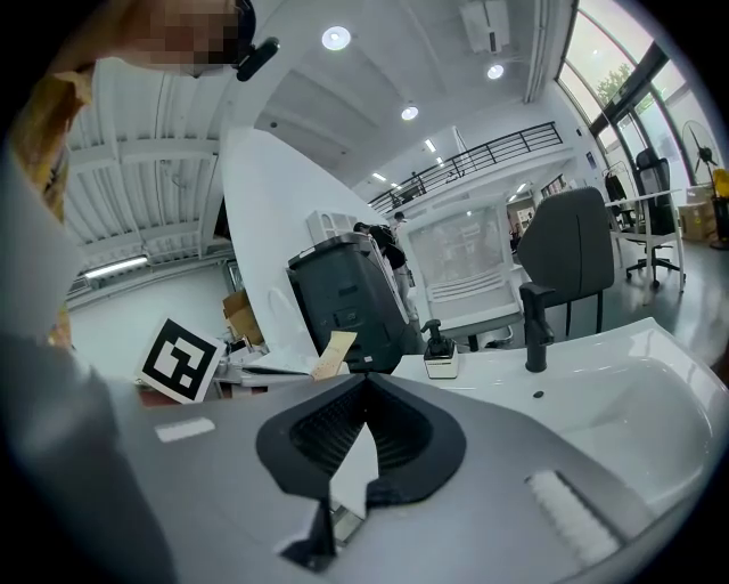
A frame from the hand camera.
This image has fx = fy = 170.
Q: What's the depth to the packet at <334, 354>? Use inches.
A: It's 9.7 in away.
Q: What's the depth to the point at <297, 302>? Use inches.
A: It's 46.6 in away.
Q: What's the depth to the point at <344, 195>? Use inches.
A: It's 132.9 in away.
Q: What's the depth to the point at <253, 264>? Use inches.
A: It's 37.9 in away.
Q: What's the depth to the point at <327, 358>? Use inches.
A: It's 9.5 in away.
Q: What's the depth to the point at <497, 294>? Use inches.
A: It's 24.4 in away.
